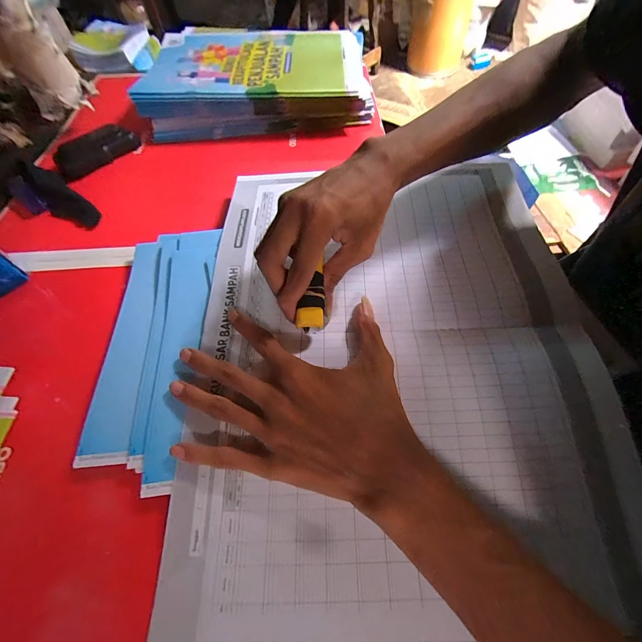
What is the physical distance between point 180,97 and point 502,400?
0.549m

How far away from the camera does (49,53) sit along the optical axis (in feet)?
1.380

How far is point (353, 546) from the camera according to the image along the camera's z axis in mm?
204

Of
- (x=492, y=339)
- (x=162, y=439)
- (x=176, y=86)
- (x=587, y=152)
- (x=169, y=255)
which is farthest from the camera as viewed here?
(x=587, y=152)

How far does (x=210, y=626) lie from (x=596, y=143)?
198.7 centimetres

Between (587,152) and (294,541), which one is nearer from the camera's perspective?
(294,541)

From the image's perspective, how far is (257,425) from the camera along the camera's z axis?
22.2 cm

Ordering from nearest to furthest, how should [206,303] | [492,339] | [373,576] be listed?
[373,576] < [492,339] < [206,303]

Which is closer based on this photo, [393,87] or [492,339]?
[492,339]

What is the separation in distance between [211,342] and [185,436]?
7.8 cm

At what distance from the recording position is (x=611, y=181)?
1.385 m

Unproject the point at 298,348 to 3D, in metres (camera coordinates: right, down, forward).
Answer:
(-0.018, 0.023, 0.267)

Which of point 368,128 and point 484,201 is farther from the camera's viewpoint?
point 368,128

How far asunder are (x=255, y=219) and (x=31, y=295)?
0.802ft

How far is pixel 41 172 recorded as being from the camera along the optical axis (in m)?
0.433

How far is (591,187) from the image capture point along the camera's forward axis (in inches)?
53.21

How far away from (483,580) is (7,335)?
0.430 meters

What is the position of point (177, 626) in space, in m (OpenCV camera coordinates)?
(-0.085, 0.182, 0.187)

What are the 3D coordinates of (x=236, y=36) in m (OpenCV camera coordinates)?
(-0.148, -0.497, 0.577)

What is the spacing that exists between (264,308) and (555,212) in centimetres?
145.7

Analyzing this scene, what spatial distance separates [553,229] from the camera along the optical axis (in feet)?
4.099

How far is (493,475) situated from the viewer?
8.50 inches

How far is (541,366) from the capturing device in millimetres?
246
